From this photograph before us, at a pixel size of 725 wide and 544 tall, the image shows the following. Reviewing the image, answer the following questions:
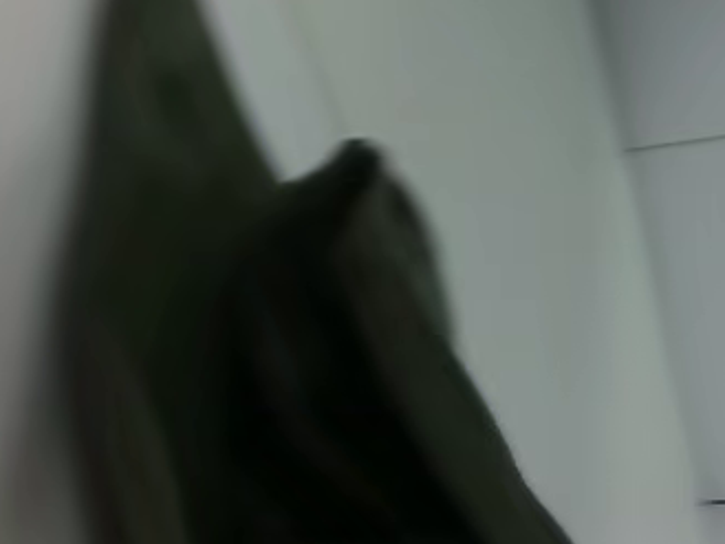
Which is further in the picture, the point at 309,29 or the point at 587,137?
the point at 587,137

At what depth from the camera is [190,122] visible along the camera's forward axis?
0.26m

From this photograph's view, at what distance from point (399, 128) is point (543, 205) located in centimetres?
23.5

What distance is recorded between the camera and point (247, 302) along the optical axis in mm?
268

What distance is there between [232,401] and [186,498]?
2.8cm

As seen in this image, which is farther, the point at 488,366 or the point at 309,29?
the point at 488,366

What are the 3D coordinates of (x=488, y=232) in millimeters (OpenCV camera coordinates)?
(49, -16, 523)

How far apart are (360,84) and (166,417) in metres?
0.18

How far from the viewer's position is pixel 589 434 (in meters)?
0.68

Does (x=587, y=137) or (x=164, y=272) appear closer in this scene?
(x=164, y=272)

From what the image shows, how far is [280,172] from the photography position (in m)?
0.32

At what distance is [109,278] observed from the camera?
0.22 m

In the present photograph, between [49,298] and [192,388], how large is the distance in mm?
42

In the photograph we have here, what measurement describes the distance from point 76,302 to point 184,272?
0.04 metres

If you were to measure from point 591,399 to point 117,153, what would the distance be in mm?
511

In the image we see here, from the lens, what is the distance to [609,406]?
2.498ft

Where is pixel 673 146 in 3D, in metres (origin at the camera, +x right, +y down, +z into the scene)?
(0.233, -0.095, 1.005)

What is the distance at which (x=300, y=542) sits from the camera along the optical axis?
10.35 inches

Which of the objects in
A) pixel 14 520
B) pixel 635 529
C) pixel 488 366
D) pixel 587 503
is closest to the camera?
pixel 14 520

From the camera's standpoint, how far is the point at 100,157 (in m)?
0.23

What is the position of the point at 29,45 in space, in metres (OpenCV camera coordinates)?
(-0.054, -0.037, 0.218)

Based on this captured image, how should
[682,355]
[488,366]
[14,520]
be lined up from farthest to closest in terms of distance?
[682,355]
[488,366]
[14,520]

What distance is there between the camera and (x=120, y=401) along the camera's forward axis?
0.687 ft
